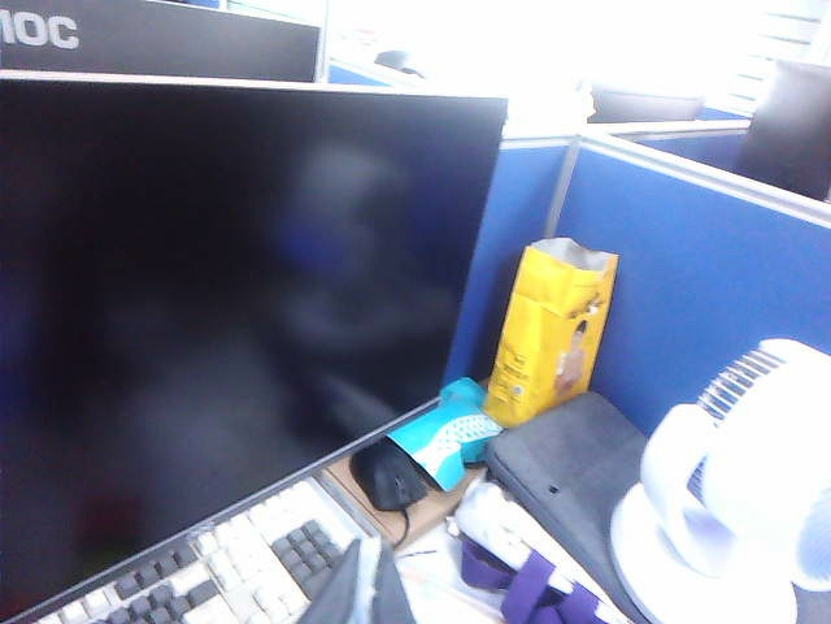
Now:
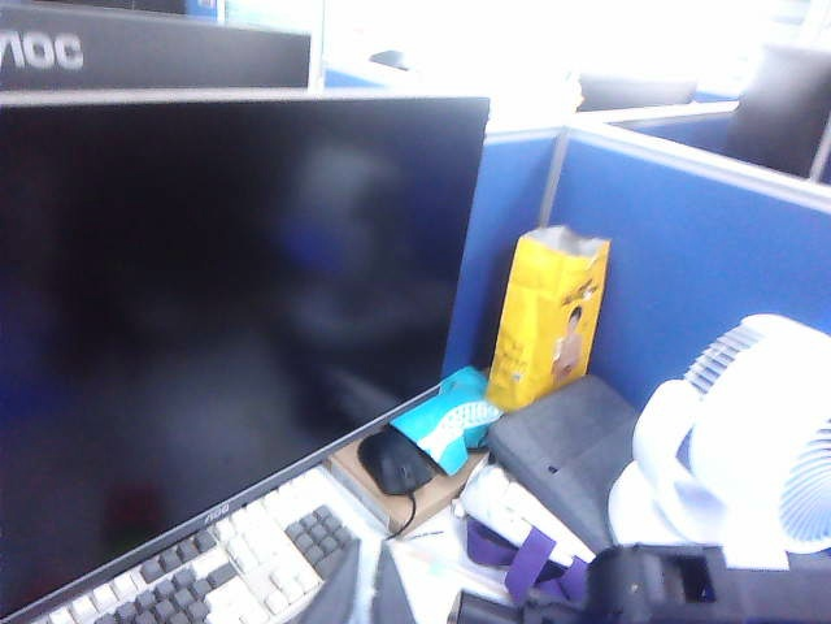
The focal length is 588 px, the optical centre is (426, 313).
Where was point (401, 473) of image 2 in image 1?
[395, 488]
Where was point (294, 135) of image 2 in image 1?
[299, 128]
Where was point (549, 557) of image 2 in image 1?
[549, 582]
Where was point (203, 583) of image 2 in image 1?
[181, 600]
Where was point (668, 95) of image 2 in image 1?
[678, 110]
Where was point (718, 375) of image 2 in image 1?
[736, 399]
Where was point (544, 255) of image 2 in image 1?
[551, 266]
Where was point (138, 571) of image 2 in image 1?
[112, 586]
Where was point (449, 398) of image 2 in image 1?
[447, 410]
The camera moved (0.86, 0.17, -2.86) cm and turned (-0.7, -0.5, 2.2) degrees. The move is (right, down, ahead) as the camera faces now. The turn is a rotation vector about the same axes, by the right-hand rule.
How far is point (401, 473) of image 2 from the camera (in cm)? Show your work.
Same point in image 1: (395, 488)
Lens distortion: small
Corrected for the turn = (395, 488) rotated by (0.7, 0.5, -2.2) degrees = (407, 481)
Parallax in y = 481 - 473 = 8 px, too small to triangulate
Estimated depth ≈ 78.1 cm
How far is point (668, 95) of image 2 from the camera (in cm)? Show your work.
Same point in image 1: (678, 110)
Lens distortion: small
Corrected for the turn = (678, 110) rotated by (0.7, 0.5, -2.2) degrees = (677, 91)
Parallax in x = 677 - 668 = 9 px, too small to triangulate
Estimated depth ≈ 132.5 cm
